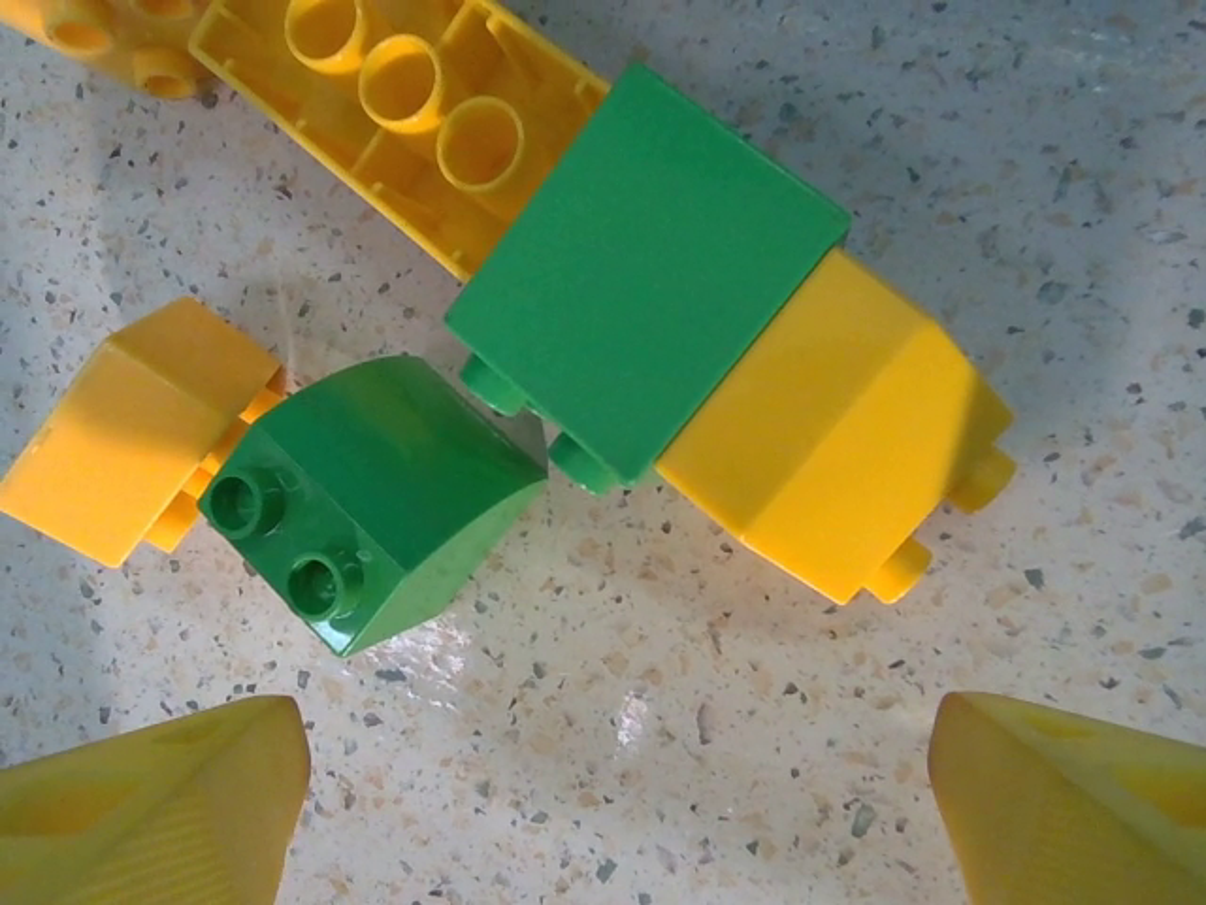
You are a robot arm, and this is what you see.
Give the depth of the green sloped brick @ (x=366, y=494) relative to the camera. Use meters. ~0.099 m
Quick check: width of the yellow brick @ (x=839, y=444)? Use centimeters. ~3.1 cm
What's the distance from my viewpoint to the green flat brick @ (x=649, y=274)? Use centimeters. ~8.4 cm
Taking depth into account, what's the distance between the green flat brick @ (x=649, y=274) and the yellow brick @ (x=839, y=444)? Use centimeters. ~2.8 cm
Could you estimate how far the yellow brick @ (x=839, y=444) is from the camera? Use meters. ~0.080 m
